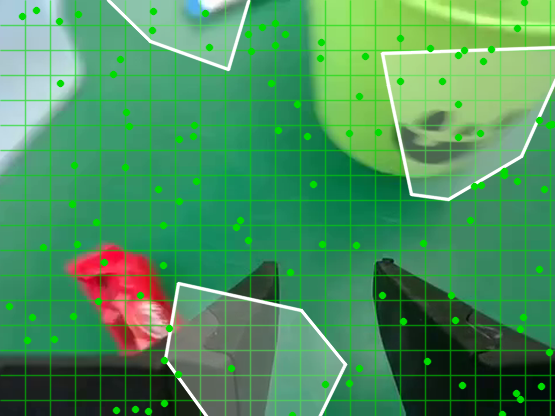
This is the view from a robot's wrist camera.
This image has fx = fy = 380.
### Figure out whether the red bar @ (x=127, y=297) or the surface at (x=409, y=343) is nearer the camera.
the surface at (x=409, y=343)

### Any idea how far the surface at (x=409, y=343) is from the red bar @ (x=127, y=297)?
13.2 centimeters

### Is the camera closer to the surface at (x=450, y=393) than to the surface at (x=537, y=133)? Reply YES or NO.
YES

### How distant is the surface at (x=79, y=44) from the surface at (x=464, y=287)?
28.5 centimeters

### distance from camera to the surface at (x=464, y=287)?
18.9 centimeters

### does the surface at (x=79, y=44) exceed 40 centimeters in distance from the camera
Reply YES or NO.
NO

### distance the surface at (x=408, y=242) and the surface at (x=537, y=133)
11.6 centimeters

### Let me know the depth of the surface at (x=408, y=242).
19.9 centimeters

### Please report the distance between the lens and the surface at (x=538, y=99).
14.8 centimeters

